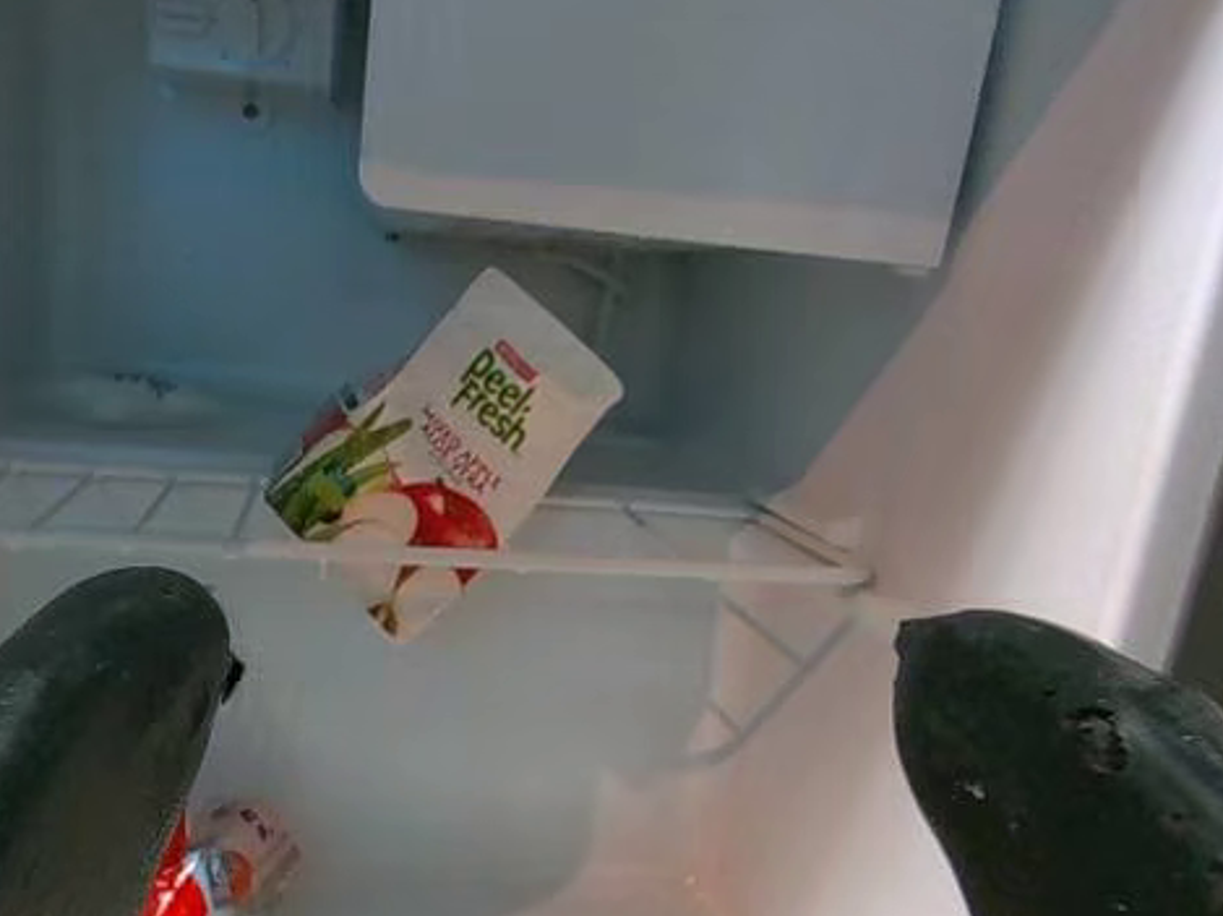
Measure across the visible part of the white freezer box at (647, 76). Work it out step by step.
True span ~ 17.5 cm
Edge pixels: (368, 55), (979, 102)
Span in pixels = sqrt((979 - 368)**2 + (102 - 55)**2) = 613 px
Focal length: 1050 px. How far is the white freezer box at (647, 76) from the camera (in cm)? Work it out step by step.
Distance from the camera = focal length * true span / span in pixels = 1050 * 17.5 / 613 = 30.0 cm
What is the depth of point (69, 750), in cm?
6.8
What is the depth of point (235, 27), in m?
0.436
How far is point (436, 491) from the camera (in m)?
0.345
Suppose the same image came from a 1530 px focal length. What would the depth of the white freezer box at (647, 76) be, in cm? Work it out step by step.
Distance from the camera = focal length * true span / span in pixels = 1530 * 17.5 / 613 = 43.7 cm
